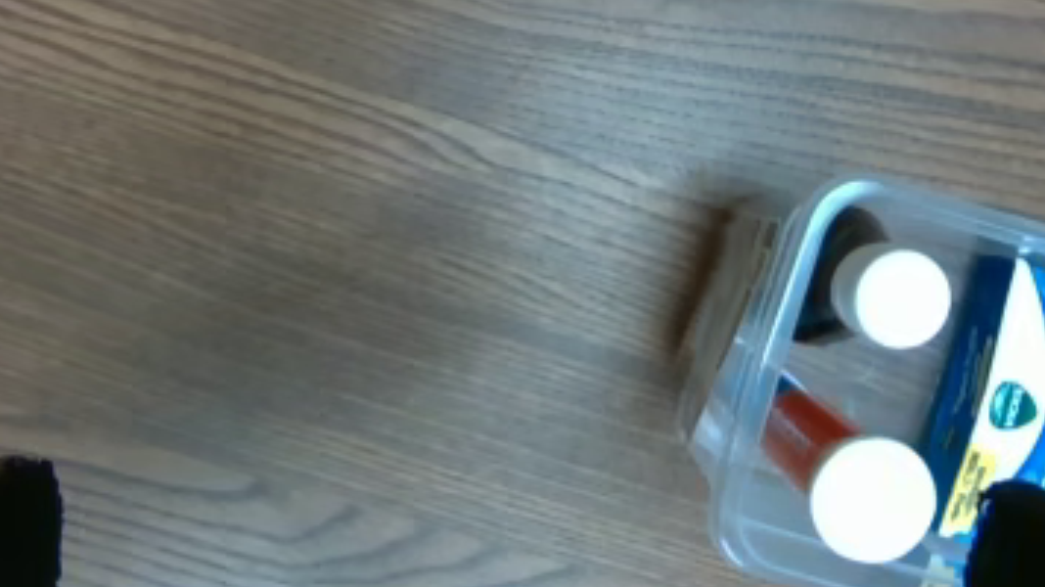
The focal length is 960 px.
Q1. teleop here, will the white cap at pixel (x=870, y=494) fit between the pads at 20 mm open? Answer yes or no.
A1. no

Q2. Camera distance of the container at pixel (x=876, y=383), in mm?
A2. Roughly 401 mm from the viewpoint.

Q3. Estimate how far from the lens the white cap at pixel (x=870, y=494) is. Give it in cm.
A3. Approximately 25.7 cm.

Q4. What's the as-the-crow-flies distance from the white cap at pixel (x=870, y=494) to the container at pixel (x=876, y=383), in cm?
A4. Close to 15.5 cm.

